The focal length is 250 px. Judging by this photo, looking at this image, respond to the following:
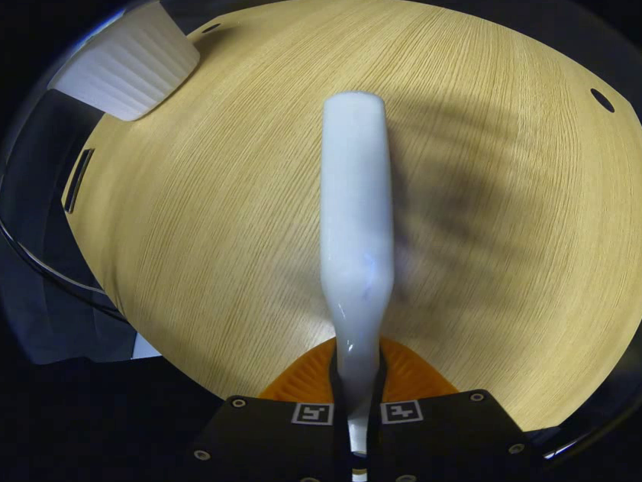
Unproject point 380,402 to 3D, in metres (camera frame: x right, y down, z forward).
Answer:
(0.020, 0.069, 0.071)

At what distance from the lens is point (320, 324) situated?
0.544 ft

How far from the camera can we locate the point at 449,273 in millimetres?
145

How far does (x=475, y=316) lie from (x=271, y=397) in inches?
5.52

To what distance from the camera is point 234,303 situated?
185 millimetres

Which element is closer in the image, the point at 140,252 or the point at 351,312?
the point at 351,312

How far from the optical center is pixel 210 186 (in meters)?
0.196

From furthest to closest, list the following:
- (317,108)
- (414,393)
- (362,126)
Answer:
(317,108)
(362,126)
(414,393)

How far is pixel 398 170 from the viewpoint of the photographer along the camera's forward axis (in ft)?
0.522

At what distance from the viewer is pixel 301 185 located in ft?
0.579

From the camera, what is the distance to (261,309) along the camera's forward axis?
0.178 meters

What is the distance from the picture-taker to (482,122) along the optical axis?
0.469 ft

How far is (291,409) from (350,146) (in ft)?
0.394

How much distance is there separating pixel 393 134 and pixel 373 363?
171mm

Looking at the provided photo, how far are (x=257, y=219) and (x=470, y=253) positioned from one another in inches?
6.20

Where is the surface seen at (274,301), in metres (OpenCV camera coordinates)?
(-0.035, 0.051, 0.176)

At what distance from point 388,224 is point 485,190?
0.105 meters

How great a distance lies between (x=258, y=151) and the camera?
190mm

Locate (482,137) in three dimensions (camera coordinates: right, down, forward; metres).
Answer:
(0.122, -0.091, 0.143)

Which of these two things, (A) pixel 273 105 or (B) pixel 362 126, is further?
(A) pixel 273 105

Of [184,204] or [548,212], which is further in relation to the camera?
[184,204]

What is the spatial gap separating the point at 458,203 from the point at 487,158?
0.165ft

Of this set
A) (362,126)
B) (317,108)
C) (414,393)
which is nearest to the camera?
(414,393)
